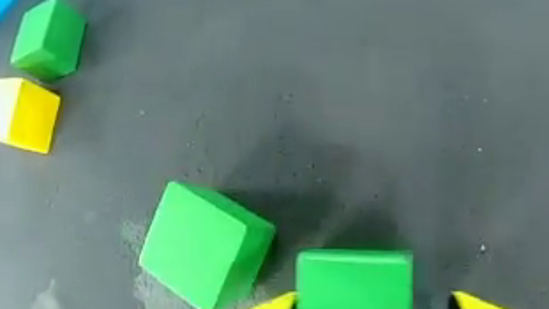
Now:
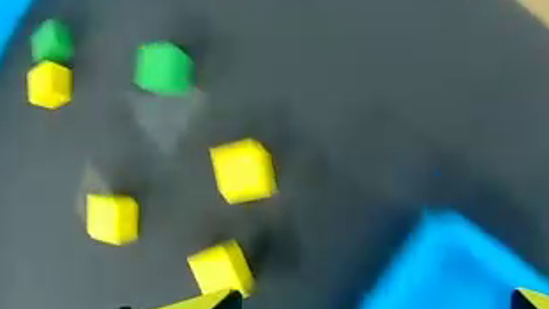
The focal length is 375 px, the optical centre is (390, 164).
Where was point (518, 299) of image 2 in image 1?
on the gripper
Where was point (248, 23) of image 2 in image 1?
[411, 196]
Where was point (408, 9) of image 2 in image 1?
out of view
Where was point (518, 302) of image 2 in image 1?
on the gripper
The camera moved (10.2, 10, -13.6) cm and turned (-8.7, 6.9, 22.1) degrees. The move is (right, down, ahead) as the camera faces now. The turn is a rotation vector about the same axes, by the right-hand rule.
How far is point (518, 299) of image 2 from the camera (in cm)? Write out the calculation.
Same point in image 1: it moves with the camera, so can't triangulate
Estimated depth ≈ 9.7 cm
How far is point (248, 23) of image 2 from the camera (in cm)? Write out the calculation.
Same point in image 1: (411, 196)
Lens distortion: too large to triangulate
Estimated depth ≈ 25.8 cm
